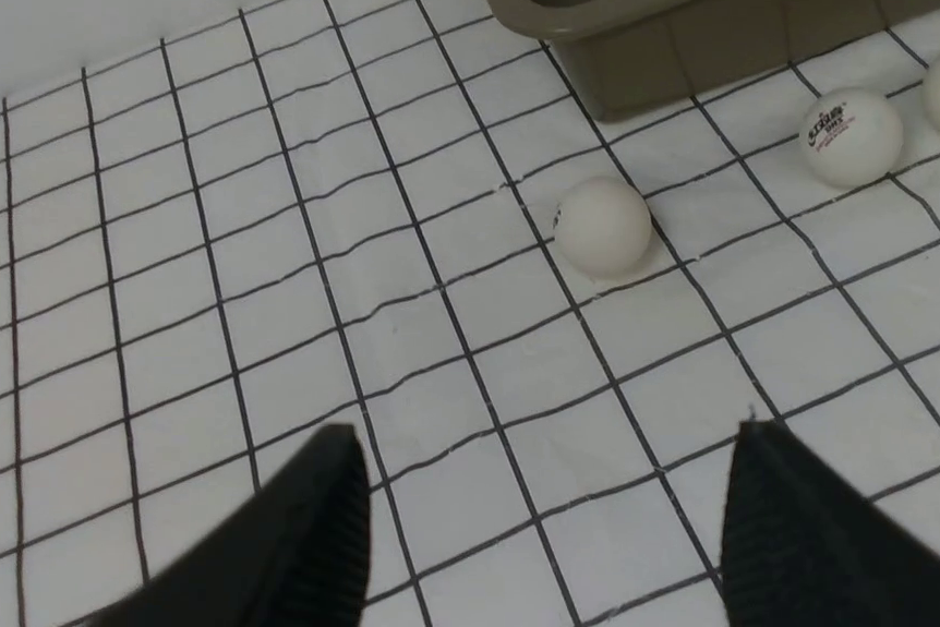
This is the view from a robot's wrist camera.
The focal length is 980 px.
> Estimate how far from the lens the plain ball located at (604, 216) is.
389 mm.
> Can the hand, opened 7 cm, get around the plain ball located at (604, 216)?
Yes.
